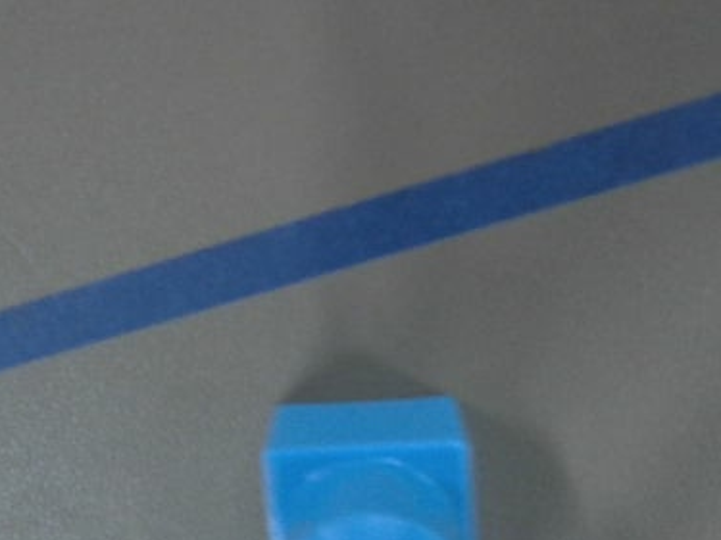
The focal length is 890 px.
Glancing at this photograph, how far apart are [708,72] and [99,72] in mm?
94

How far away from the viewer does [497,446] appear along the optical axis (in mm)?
156

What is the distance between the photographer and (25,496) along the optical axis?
15.9cm

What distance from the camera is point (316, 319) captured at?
0.491 ft

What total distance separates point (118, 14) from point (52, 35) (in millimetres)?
11

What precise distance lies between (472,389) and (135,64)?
0.08 meters

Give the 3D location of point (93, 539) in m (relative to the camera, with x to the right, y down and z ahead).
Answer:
(-0.048, 0.049, 0.161)

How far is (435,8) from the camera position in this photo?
13.6 cm

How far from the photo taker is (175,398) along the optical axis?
0.15 m

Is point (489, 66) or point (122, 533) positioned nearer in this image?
point (489, 66)

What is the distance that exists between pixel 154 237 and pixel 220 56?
31 millimetres

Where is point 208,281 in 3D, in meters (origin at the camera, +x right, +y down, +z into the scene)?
(-0.025, 0.002, 0.148)

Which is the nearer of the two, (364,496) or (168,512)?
(364,496)

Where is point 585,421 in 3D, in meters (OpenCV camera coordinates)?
(0.039, 0.026, 0.154)

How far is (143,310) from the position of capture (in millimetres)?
149

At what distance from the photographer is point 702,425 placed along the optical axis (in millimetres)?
155

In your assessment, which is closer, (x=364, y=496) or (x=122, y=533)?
(x=364, y=496)

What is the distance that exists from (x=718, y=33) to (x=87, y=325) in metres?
0.11

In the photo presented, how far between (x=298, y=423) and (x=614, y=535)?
0.06 meters

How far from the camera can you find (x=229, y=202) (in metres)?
0.14

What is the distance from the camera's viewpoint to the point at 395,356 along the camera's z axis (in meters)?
0.15
